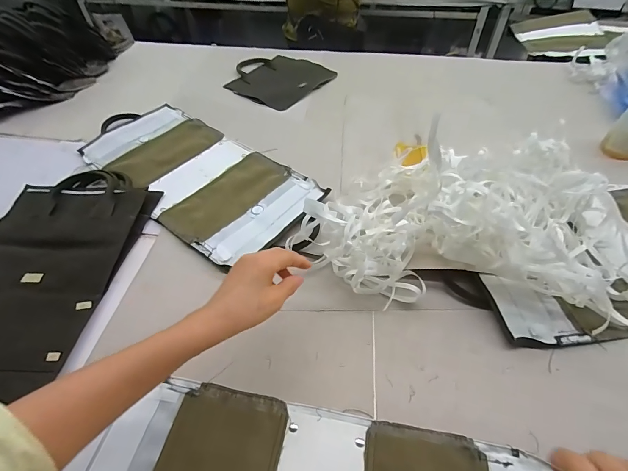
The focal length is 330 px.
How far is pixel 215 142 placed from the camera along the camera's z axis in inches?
29.40

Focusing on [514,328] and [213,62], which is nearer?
[514,328]

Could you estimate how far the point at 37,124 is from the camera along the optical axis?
0.874 metres

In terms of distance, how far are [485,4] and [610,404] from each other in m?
2.251

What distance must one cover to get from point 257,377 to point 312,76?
2.781 ft

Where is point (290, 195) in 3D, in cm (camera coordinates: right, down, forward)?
(-4.3, -7.3, 61.2)

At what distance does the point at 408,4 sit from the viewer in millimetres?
1959

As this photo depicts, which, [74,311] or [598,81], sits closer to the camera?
[74,311]

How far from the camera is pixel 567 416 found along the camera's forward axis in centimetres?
38.0

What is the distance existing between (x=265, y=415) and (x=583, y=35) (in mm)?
1609

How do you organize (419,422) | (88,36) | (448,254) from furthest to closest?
1. (88,36)
2. (448,254)
3. (419,422)

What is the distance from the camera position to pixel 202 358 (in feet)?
1.343

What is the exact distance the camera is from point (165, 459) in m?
0.345

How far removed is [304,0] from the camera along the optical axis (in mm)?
1619

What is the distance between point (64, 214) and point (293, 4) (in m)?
1.561

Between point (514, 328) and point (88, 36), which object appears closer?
point (514, 328)

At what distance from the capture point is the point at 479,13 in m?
1.961

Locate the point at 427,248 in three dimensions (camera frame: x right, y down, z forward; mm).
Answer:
(172, 20, 507)

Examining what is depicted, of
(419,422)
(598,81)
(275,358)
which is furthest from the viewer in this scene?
(598,81)

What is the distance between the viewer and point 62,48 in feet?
3.116

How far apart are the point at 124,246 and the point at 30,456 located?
361 millimetres

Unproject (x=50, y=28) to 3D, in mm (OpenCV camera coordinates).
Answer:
(-753, -591, 953)

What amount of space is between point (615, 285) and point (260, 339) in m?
0.516
